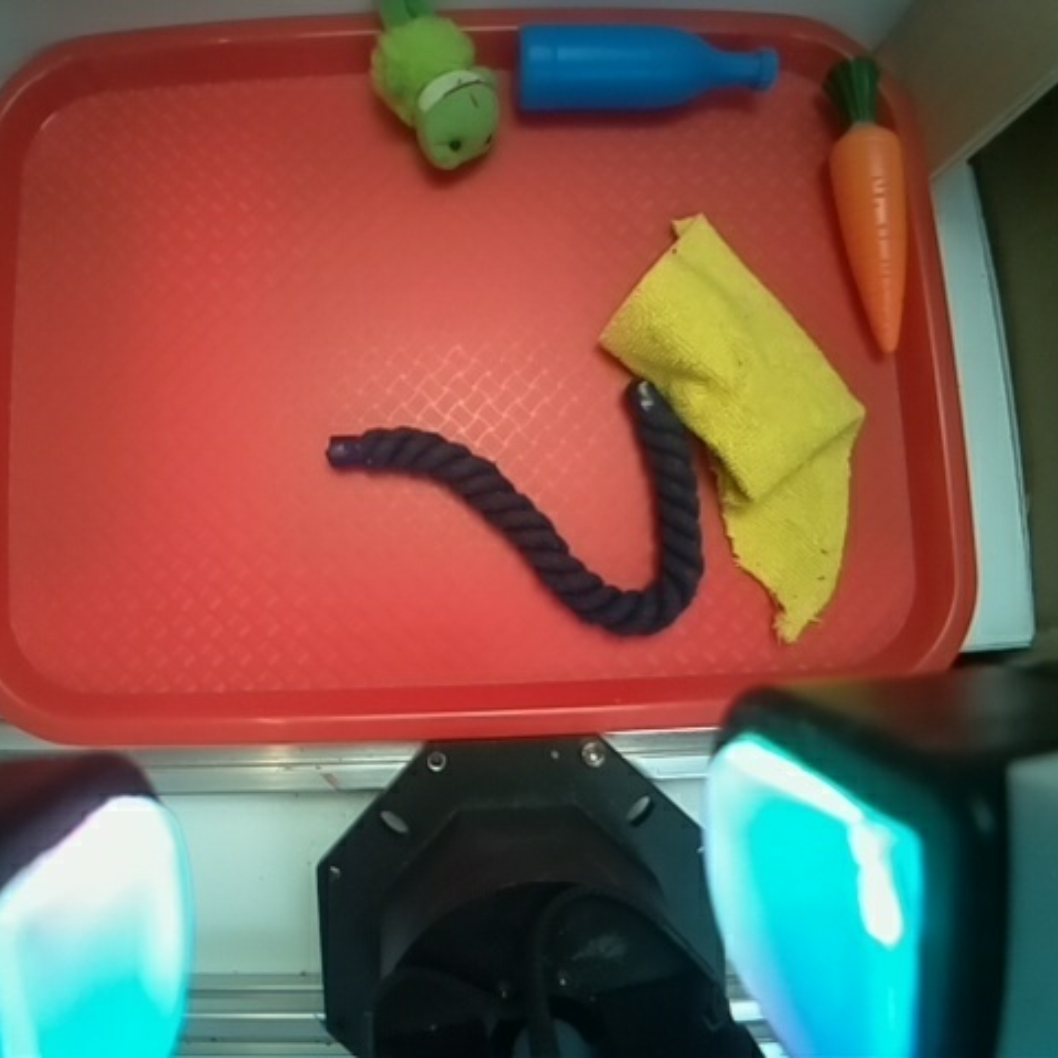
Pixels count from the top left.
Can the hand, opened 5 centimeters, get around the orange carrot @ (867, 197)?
Yes.
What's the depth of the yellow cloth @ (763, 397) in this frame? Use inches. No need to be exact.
Approx. 10 inches.
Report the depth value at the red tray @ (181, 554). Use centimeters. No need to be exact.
Approx. 29 centimeters.
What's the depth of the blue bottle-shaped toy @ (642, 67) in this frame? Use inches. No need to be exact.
Approx. 11 inches.
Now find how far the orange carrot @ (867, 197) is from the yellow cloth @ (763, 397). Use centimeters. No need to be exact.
Approx. 10 centimeters.
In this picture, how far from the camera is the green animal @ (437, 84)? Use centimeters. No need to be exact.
Approx. 28 centimeters.
